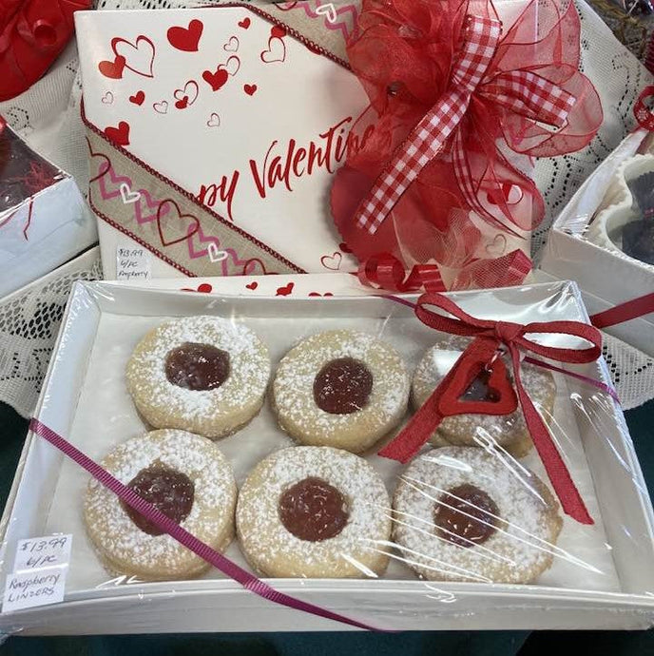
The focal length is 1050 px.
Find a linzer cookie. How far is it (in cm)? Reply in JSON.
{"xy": [474, 517], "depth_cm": 46.0}
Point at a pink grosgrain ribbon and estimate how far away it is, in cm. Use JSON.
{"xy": [186, 535], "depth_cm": 44.7}
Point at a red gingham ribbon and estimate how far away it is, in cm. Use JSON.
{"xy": [452, 114], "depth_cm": 50.2}
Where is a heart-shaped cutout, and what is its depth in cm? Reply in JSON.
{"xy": [478, 389], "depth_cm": 49.7}
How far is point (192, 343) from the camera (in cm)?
51.8
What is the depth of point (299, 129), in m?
0.557
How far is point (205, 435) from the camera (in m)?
0.501
